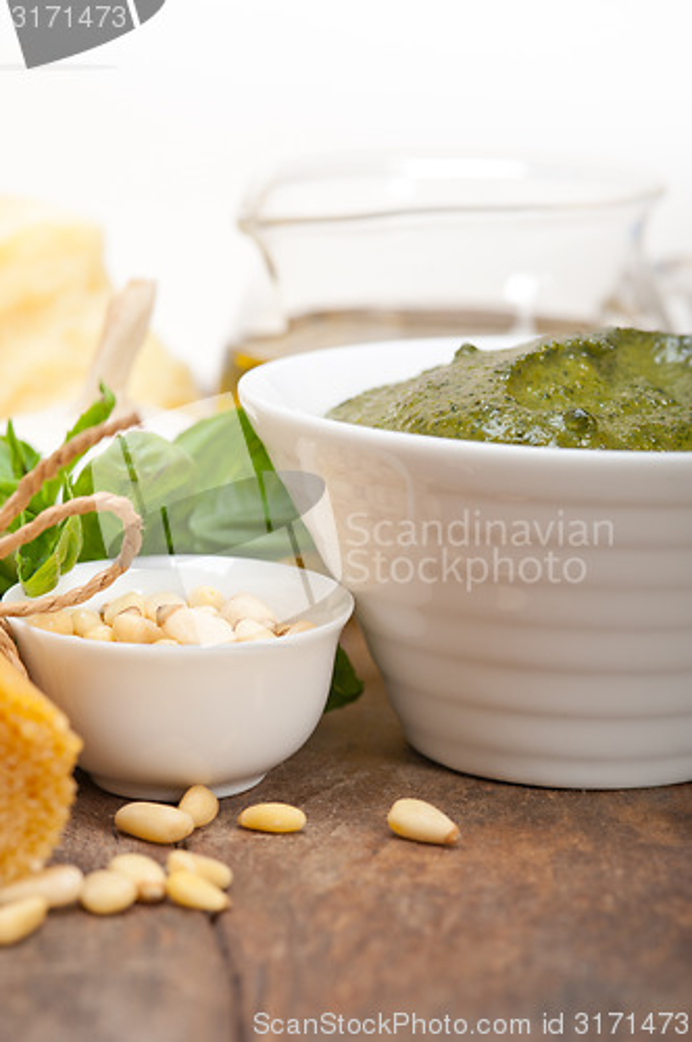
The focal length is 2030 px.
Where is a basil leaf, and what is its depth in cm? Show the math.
Pixel: (142, 488)
Edge pixels: (99, 559), (167, 442)
Apparent size = √((167 - 99)² + (559 - 442)²) = 135 px
Physical size ≈ 2.6 cm
Depth = focal length · physical size / apparent size = 2030 · 2.6 / 135 = 39.1 cm
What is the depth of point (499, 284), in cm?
51.9
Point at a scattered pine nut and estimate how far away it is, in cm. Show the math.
Pixel: (155, 822)
Edge pixels: (115, 815), (192, 828)
Apparent size = √((192 - 115)² + (828 - 815)²) = 78 px
Physical size ≈ 1.3 cm
Depth = focal length · physical size / apparent size = 2030 · 1.3 / 78 = 33.8 cm
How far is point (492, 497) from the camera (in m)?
0.342
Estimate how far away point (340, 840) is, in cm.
34.3
